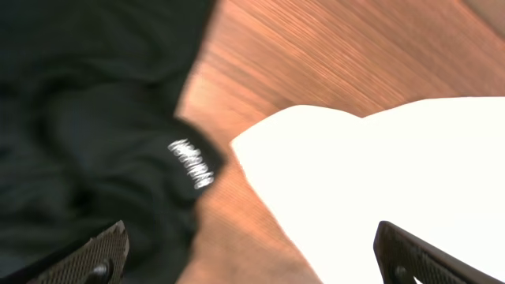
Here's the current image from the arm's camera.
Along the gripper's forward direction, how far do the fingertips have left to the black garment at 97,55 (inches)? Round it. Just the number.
7

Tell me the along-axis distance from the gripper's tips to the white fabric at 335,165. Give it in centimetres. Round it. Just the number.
18

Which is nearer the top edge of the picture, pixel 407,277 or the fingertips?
The fingertips

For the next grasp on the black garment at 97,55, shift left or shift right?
left

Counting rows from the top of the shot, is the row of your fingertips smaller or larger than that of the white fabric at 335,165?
Larger

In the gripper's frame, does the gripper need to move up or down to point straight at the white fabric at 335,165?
down

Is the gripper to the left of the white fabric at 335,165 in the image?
Yes

